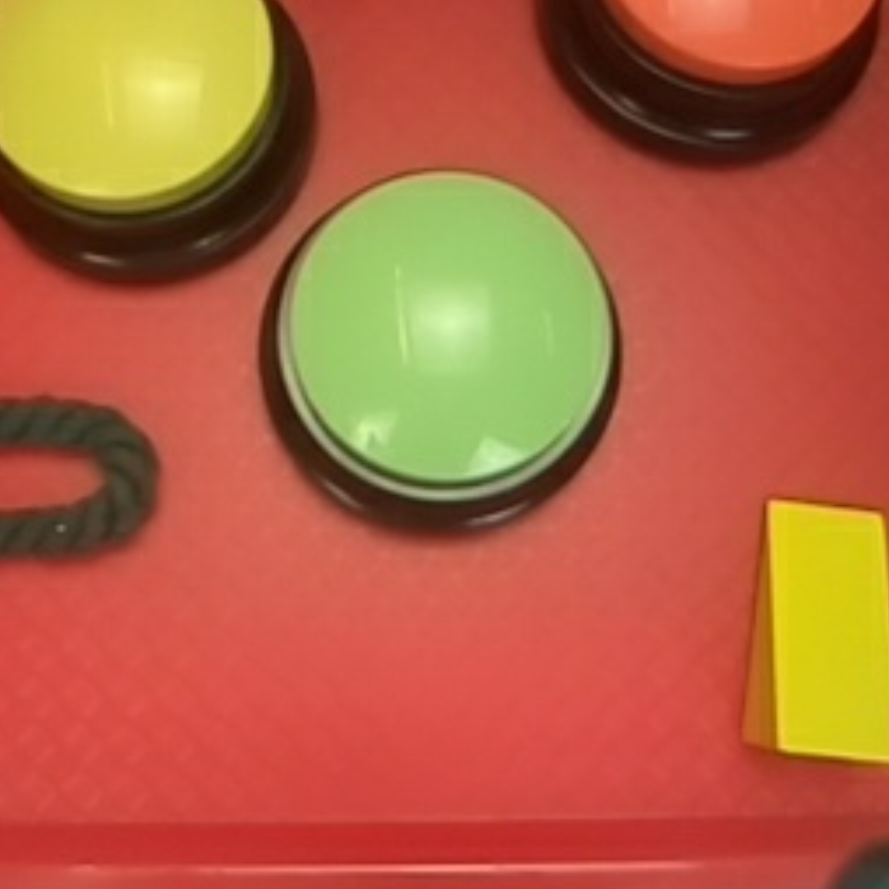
- width (the pale green button at column 446, row 334): 80 mm
- the red tray at column 383, row 764 → the yellow button at column 124, row 75 length: 173 mm
- sensor-to-yellow button at column 124, row 75 distance: 260 mm
